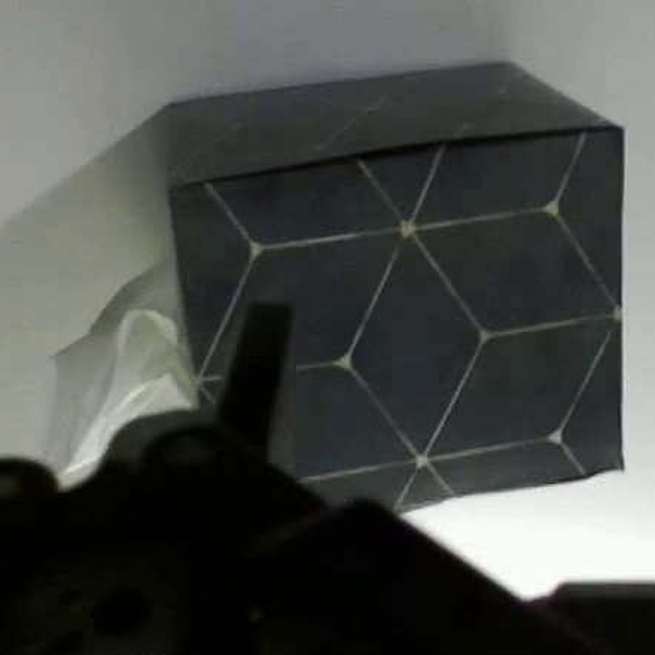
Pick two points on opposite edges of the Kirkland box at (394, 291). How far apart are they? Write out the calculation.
Actual size: about 12.6 cm
Edge pixels: (184, 318), (619, 264)
Size in the image = sqrt((619 - 184)^2 + (318 - 264)^2) = 438 px
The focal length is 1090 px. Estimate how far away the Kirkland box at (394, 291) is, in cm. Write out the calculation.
Depth = focal length * actual size / size in the image = 1090 * 12.6 / 438 = 31.4 cm
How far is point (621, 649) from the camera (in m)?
0.086
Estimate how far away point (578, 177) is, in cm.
31.0
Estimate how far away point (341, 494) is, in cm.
32.5
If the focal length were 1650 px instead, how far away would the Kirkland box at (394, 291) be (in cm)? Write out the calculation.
Depth = focal length * actual size / size in the image = 1650 * 12.6 / 438 = 47.5 cm
